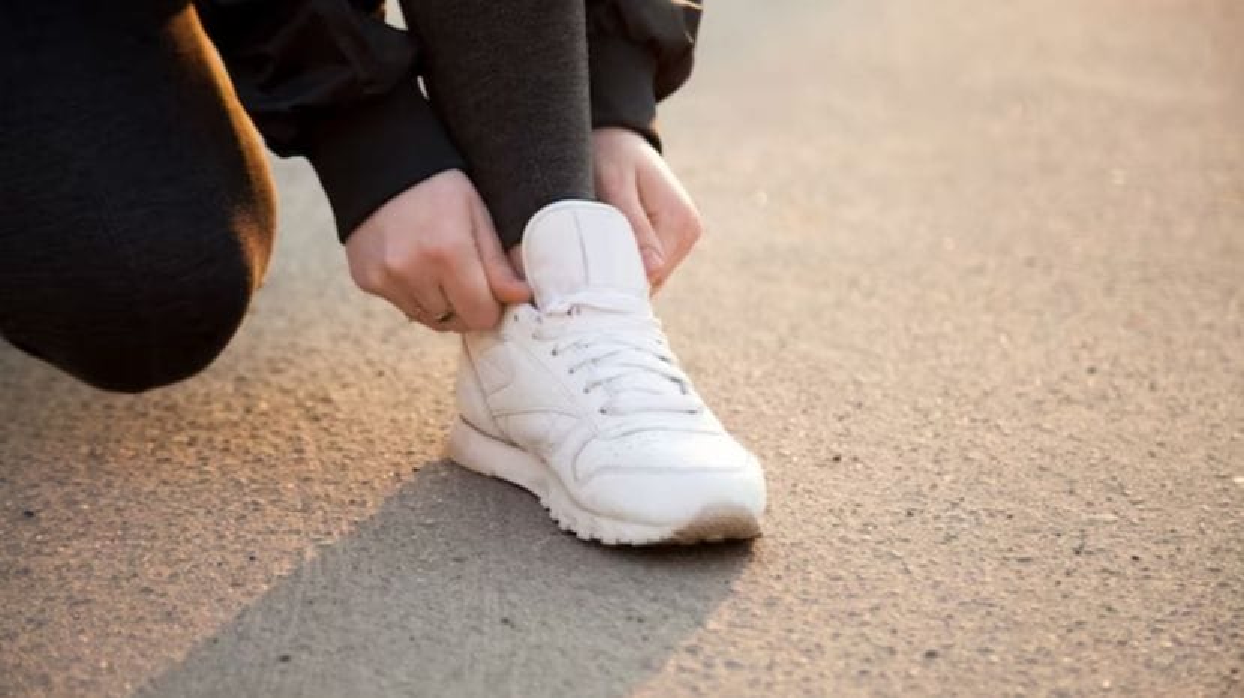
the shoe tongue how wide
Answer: 0.07 m.
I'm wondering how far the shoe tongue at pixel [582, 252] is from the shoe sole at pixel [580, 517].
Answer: 0.16 m.
